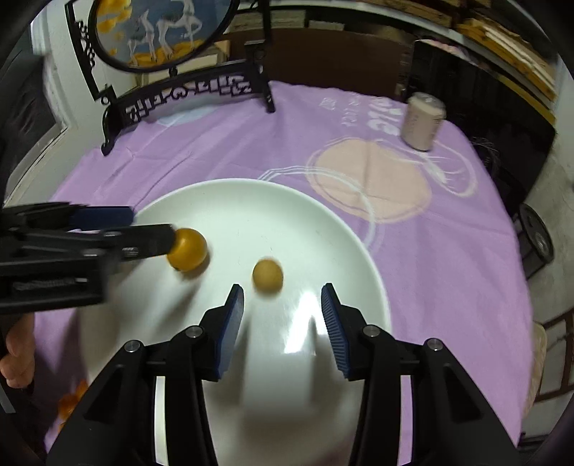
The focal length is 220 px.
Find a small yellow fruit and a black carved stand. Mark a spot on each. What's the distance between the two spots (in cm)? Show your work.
Small yellow fruit: pixel (267, 275), depth ≈ 15.8 cm
Black carved stand: pixel (187, 97), depth ≈ 37.2 cm
Difference across the image ≈ 37.9 cm
Depth difference = 37.2 − 15.8 = 21.4 cm
Straight-line distance = √(difference across the image² + depth difference²) = √(37.9² + 21.4²) = 43.5 cm
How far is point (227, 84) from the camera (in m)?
0.370
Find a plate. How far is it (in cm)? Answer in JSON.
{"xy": [251, 183], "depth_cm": 20.2}
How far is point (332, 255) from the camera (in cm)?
17.3
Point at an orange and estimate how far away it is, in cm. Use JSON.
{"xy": [187, 249], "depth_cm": 16.3}
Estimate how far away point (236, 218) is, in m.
0.206
